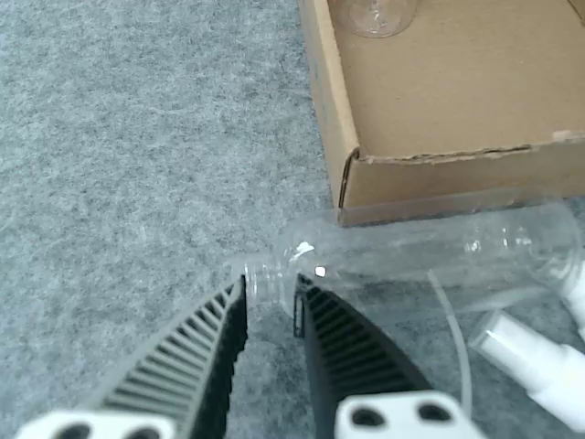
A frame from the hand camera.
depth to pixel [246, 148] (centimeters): 20.8
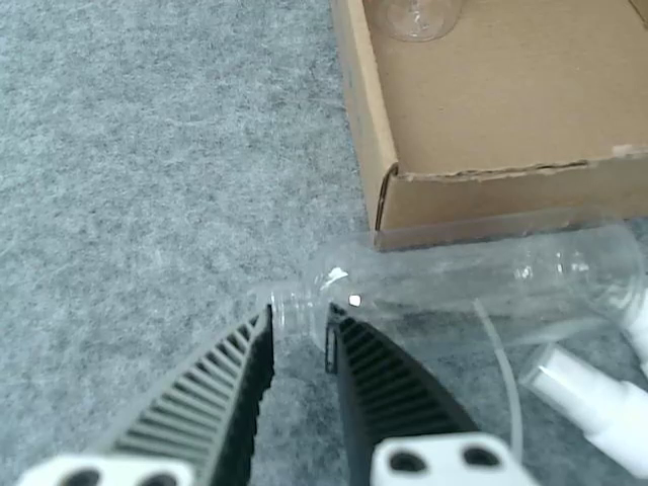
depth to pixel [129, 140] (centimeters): 21.6
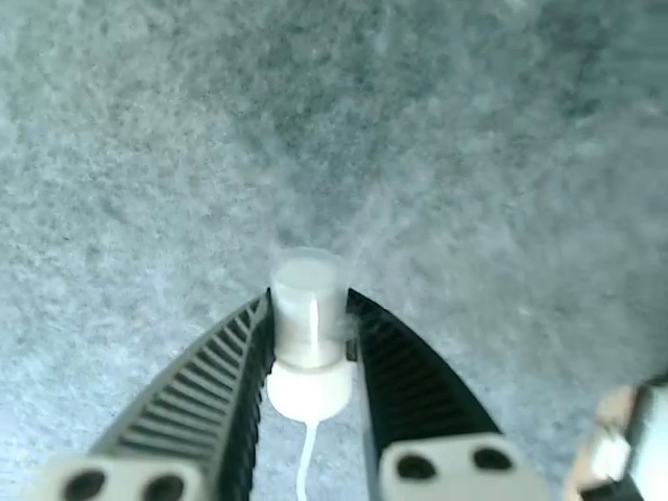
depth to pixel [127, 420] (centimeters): 8.7
